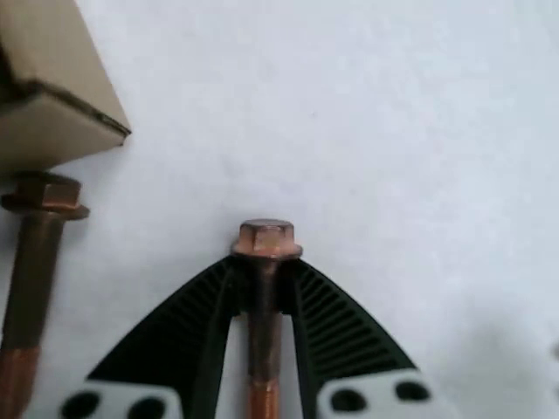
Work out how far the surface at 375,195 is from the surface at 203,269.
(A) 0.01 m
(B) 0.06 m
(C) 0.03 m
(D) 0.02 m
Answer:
(B) 0.06 m
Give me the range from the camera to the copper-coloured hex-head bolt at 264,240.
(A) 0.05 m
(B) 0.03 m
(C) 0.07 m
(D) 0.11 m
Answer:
(D) 0.11 m
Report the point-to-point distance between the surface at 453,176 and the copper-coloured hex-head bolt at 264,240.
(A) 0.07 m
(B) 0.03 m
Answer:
(A) 0.07 m
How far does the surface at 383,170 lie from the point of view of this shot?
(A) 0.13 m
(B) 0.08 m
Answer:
(A) 0.13 m
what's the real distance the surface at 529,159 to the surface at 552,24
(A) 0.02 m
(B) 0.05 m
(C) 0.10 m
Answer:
(B) 0.05 m
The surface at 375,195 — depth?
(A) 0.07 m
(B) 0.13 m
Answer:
(B) 0.13 m
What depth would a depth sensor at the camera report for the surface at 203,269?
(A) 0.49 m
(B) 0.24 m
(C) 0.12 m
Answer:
(C) 0.12 m
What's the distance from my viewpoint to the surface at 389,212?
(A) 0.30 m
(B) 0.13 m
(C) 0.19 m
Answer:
(B) 0.13 m
